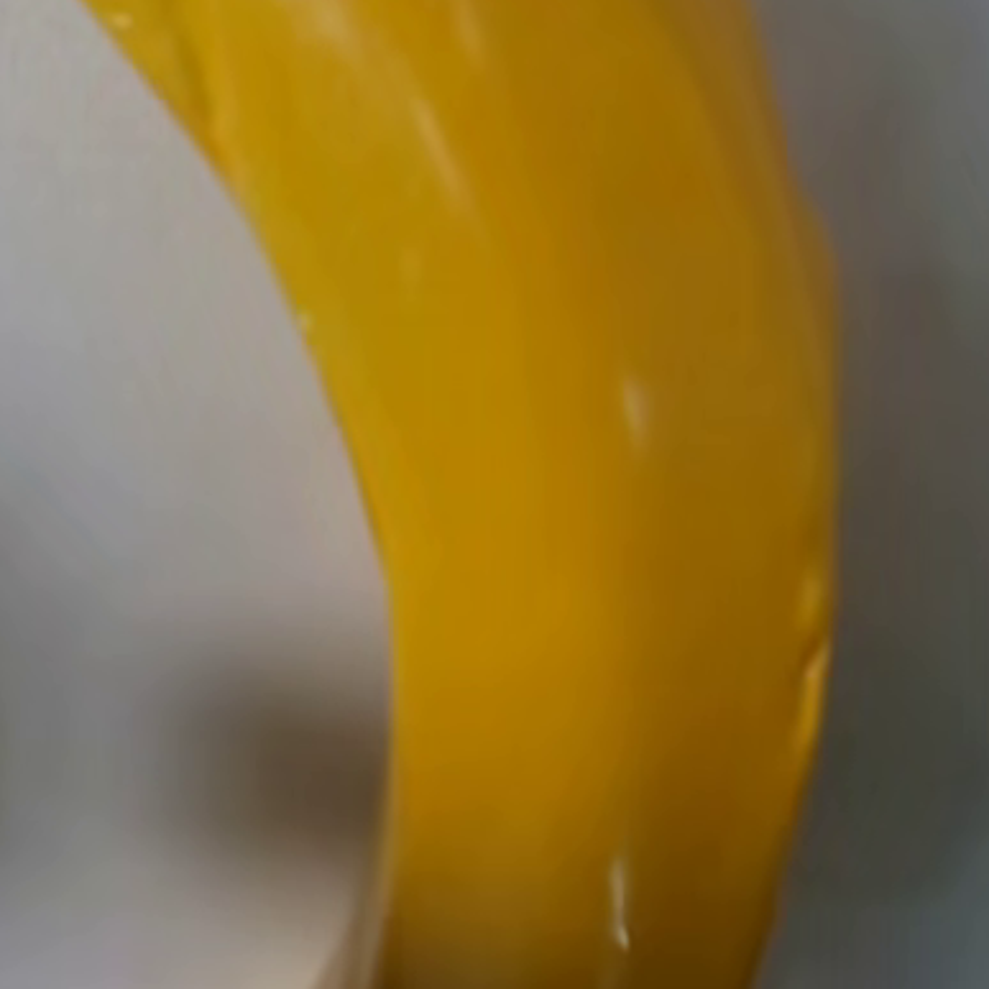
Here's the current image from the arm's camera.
you need to point at the banana seen at (x=512, y=376) - up or down in your camera picture?
Looks like up.
What's the camera depth reading for the banana seen at (x=512, y=376)? No need to be exact.
It's 91 millimetres away.
